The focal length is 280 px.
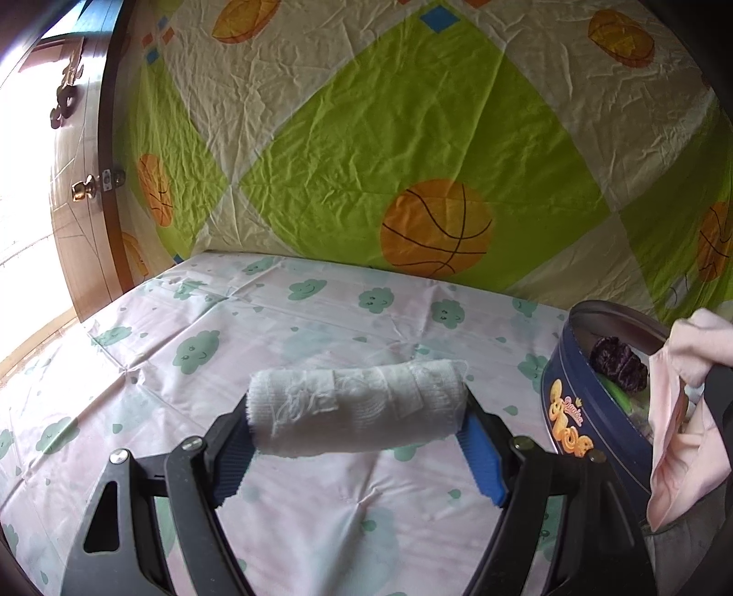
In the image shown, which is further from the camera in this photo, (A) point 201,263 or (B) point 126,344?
(A) point 201,263

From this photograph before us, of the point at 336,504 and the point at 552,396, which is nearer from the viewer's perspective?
the point at 336,504

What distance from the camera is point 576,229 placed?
0.901ft

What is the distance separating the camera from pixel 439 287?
1.253 ft

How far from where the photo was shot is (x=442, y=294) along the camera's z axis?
14.50 inches

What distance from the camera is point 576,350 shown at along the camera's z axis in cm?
16.2

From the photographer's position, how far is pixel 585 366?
0.477 feet

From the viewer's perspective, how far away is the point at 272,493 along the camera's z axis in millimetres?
139

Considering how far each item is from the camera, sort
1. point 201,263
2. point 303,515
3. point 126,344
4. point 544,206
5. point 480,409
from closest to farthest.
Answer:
point 480,409
point 303,515
point 126,344
point 544,206
point 201,263

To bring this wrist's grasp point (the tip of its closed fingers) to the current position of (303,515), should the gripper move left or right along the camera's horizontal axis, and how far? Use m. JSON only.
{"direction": "left", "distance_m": 0.032}

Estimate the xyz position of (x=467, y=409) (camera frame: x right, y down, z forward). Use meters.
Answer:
(0.040, 0.035, 0.092)

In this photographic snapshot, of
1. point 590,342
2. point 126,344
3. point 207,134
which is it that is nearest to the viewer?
point 590,342

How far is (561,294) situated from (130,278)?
944 mm

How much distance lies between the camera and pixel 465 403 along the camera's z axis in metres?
0.093

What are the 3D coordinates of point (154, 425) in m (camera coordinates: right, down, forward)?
(-0.162, 0.089, 0.166)

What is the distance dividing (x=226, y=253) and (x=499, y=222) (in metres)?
0.473

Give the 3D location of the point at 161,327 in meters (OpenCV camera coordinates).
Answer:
(-0.238, 0.017, 0.279)

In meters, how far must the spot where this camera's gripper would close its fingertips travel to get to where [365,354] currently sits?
0.129

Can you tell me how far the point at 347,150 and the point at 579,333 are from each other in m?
0.344

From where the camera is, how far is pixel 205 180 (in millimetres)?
393

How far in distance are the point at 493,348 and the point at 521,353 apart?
3.5 cm

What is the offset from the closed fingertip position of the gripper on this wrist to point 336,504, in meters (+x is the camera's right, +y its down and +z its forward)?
(-0.012, 0.077, 0.006)

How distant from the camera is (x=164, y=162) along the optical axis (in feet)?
1.282

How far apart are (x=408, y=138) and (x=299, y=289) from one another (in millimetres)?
242

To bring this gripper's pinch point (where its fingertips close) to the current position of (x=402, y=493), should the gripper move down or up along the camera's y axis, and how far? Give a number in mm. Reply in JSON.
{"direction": "down", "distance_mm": 75}

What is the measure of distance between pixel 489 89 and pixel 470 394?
1.081 feet
